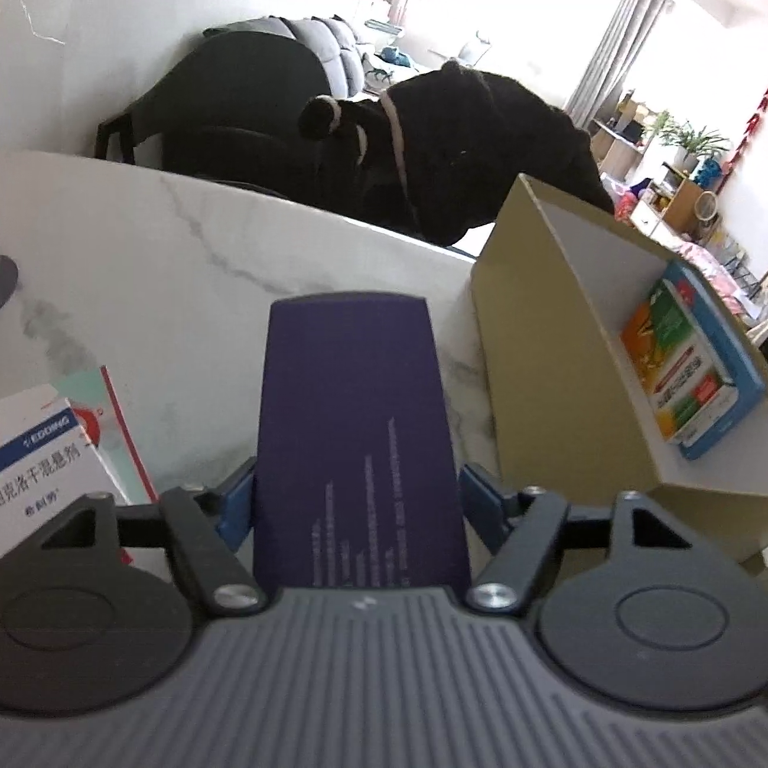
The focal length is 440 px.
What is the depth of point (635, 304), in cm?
38.2
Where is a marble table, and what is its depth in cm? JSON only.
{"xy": [173, 237], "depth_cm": 32.1}
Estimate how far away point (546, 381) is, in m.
0.225
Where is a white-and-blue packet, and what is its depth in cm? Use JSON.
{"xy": [31, 473], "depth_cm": 11.5}
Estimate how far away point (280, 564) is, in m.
0.104
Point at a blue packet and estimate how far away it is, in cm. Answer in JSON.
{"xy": [744, 385], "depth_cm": 25.5}
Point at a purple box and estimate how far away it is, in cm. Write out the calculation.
Position in the image: (356, 438)
Opposite edges: (258, 441), (451, 441)
Size in pixels = 451 - 258 = 193 px
True size: about 5.6 cm
Distance from the camera = focal length * true size / size in pixels = 440 * 5.6 / 193 = 12.8 cm
